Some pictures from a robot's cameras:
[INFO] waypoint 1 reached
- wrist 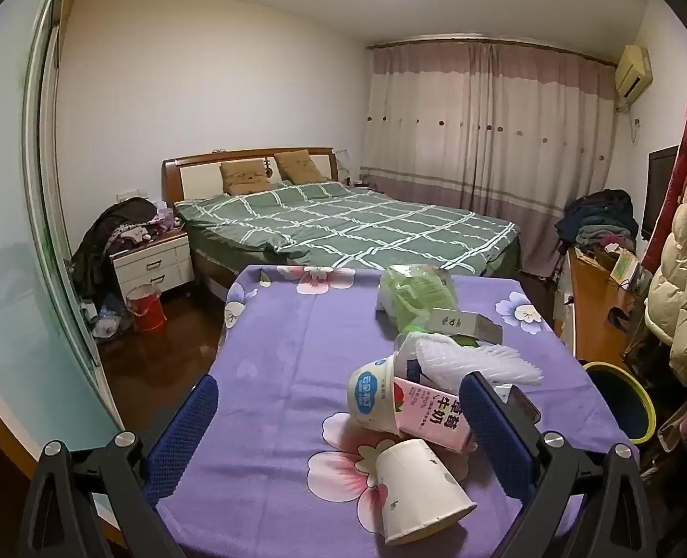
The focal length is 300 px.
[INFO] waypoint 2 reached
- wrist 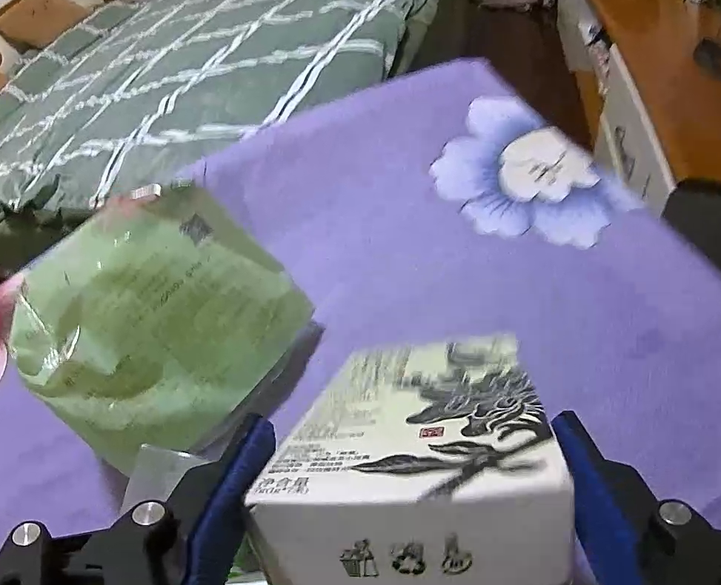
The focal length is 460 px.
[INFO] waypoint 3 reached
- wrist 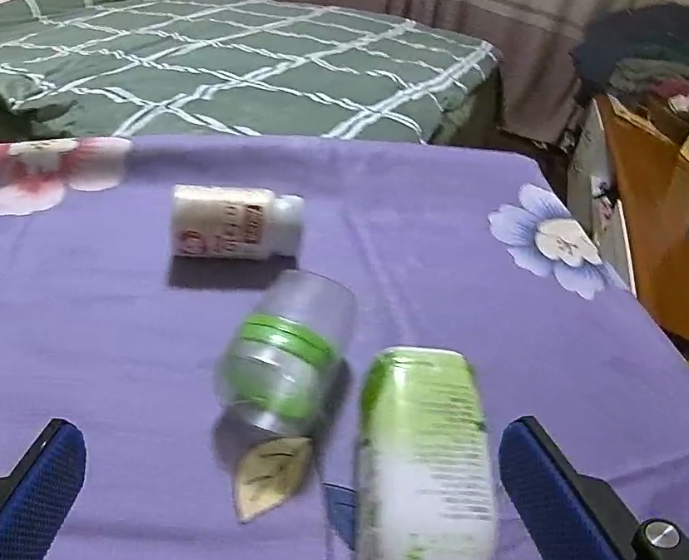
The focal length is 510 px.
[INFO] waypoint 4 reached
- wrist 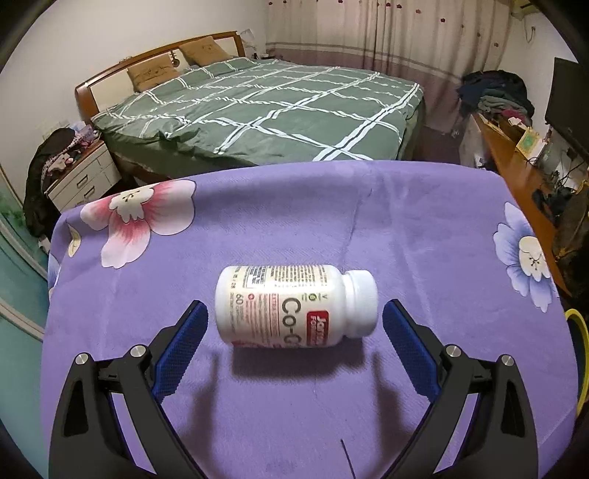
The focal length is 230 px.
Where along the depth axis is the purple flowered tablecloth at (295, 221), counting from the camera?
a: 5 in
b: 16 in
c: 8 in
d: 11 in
c

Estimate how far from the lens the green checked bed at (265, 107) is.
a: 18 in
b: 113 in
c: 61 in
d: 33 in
d

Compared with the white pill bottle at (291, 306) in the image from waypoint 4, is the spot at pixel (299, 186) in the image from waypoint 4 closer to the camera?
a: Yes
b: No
b

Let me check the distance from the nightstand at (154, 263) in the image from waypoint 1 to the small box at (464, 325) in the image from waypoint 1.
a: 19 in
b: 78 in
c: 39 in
b

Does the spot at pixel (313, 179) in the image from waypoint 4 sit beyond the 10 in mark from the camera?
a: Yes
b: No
b

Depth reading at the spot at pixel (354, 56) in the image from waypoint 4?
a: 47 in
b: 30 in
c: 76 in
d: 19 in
c

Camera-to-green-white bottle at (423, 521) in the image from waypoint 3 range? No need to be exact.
6 in

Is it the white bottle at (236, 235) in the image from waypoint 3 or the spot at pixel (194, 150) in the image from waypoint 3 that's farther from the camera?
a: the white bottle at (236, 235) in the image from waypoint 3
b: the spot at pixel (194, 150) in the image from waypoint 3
b

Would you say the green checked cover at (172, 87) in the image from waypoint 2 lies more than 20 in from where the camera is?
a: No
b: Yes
b

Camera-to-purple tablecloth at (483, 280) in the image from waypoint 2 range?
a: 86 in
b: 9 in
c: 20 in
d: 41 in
b

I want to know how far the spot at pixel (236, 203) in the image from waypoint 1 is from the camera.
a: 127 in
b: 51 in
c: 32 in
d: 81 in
d

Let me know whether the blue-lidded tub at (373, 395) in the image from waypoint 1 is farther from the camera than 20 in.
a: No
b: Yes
a

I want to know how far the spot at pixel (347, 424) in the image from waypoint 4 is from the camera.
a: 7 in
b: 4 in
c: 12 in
b

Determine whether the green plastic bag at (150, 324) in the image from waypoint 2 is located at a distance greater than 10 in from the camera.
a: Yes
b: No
b

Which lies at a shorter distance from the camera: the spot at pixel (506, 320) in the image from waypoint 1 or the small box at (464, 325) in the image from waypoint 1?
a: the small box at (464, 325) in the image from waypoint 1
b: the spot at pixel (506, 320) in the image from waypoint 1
a

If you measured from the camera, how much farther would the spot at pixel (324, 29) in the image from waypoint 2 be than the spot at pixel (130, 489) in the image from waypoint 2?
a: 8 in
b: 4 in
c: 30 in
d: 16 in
c

